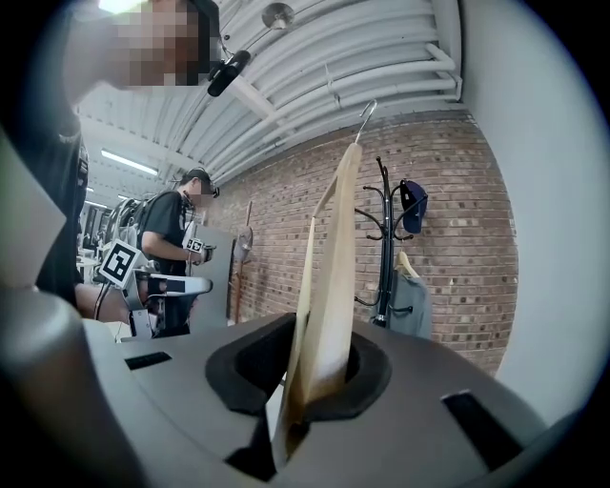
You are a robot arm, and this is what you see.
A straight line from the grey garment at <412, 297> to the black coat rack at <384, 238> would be 29.0 cm long.
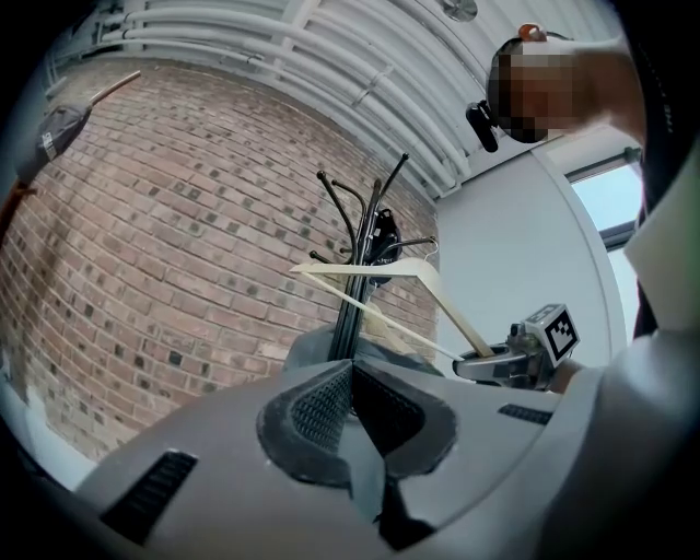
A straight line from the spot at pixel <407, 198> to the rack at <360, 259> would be 107.1 cm long.
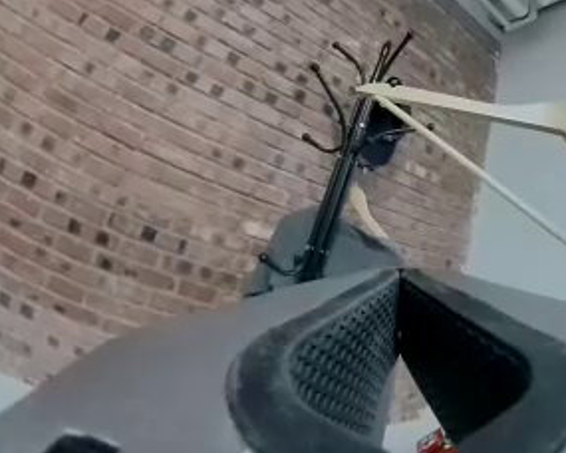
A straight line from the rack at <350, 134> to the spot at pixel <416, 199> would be 59.9 cm long.
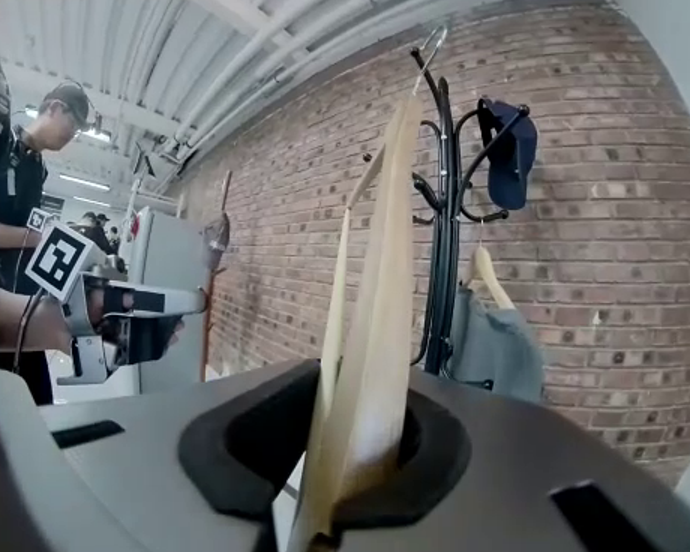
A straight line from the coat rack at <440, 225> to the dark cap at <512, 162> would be 26.6 cm long.
